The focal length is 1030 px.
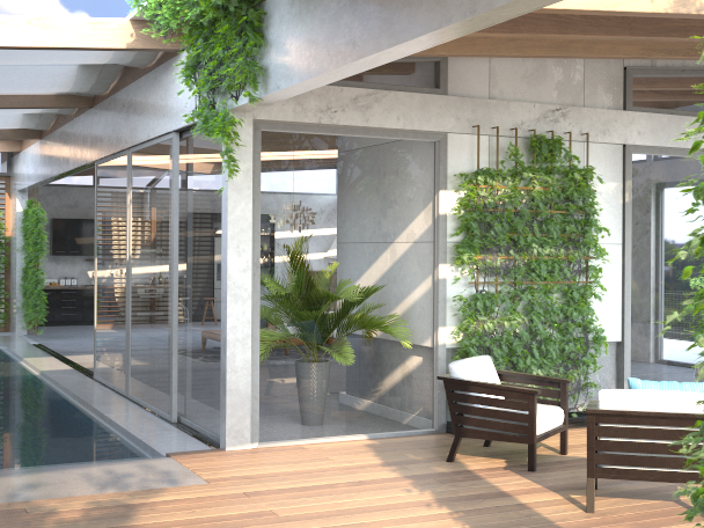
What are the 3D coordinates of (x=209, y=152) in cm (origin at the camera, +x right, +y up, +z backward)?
(-124, 97, -894)

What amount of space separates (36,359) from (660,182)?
31.2ft

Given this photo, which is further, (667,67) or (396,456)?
(667,67)

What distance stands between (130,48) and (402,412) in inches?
158

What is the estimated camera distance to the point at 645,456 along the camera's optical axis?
623 cm

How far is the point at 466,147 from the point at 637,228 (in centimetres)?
209

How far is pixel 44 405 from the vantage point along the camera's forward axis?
1110cm

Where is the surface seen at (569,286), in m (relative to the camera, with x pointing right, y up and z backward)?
(2.01, -0.21, -9.49)

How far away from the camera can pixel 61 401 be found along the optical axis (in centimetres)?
1144

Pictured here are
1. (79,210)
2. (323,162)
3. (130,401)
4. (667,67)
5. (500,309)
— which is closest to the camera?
(323,162)

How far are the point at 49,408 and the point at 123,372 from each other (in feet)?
3.02

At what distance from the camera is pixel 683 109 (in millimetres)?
10259

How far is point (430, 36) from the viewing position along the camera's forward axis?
17.4ft

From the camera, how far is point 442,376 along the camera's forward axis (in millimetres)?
7798

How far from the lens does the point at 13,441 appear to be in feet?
29.6

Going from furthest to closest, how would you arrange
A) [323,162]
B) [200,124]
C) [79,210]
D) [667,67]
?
[79,210], [667,67], [323,162], [200,124]

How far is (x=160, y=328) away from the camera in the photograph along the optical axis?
10.1 metres

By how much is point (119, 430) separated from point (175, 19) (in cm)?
385

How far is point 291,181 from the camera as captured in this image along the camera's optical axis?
846 cm

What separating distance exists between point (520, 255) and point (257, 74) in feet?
10.3

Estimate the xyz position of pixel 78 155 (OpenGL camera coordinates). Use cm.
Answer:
(-370, 147, -1392)

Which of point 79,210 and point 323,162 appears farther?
point 79,210

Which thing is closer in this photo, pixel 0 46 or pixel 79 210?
pixel 0 46
